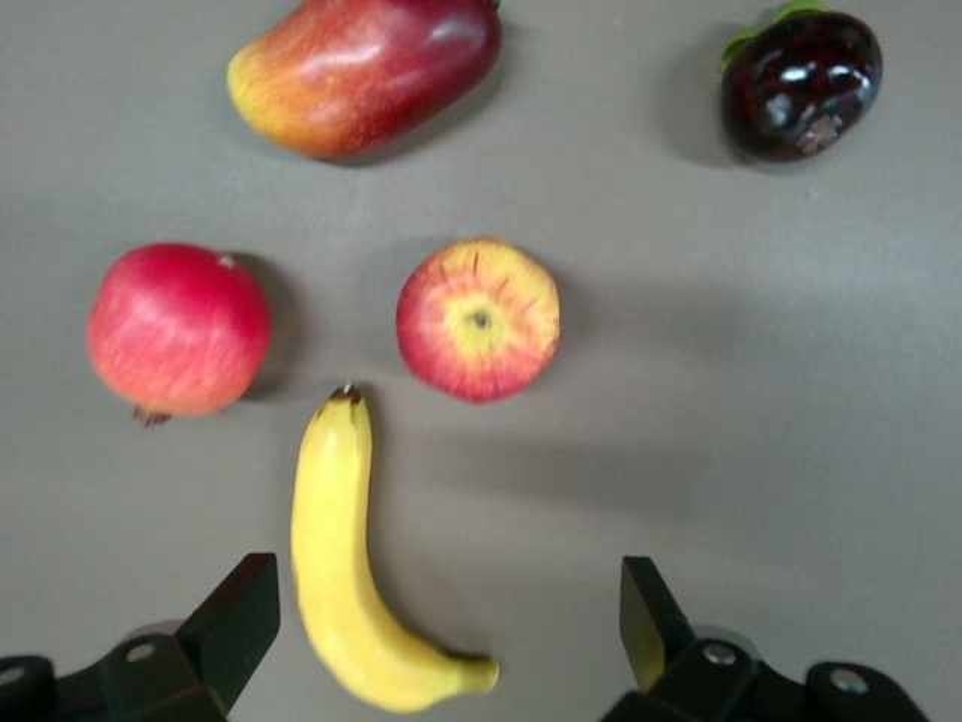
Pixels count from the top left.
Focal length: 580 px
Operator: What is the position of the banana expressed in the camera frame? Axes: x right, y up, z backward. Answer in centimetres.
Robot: (-5.5, -15.8, -30.9)
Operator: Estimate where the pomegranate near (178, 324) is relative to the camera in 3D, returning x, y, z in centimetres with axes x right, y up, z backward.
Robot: (-12.8, 1.8, -24.1)
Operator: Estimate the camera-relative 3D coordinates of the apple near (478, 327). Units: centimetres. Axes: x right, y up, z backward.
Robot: (-0.3, 1.7, -24.3)
